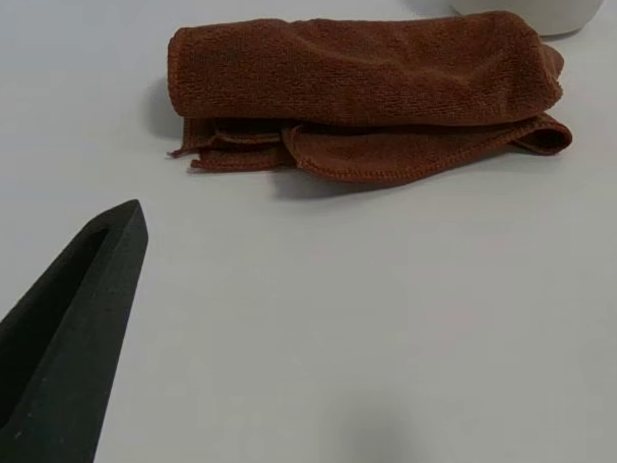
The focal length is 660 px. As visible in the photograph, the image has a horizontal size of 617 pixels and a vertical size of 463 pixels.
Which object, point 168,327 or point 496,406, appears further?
point 168,327

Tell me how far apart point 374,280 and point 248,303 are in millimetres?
49

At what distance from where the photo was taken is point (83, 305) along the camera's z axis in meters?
0.09

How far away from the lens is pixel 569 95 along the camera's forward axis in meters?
0.37

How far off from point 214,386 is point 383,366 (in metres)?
0.06

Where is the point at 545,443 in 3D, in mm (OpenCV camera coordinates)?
(74, 66, 197)

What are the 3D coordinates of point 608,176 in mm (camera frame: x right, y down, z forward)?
(145, -26, 308)

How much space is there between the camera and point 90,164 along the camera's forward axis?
31.5 cm

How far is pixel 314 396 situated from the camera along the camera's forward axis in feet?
0.70

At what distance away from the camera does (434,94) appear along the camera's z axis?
0.979 ft

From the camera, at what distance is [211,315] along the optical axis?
0.24 metres

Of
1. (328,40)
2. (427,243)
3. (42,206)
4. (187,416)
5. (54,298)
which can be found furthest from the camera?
(328,40)

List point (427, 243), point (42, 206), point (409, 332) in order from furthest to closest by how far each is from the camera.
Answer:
point (42, 206)
point (427, 243)
point (409, 332)

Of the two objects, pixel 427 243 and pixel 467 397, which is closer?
pixel 467 397

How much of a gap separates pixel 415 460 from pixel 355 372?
0.04 meters

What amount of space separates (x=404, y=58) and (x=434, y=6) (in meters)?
0.17

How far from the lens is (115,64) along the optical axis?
39.4cm

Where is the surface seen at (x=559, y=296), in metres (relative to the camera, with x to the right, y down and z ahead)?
(0.097, 0.025, 0.246)

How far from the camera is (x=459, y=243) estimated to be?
27.0cm

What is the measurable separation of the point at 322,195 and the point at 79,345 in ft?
0.69

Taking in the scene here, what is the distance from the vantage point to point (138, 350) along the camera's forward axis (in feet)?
0.75

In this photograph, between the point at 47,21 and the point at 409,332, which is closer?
the point at 409,332

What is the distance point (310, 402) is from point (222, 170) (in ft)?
0.45
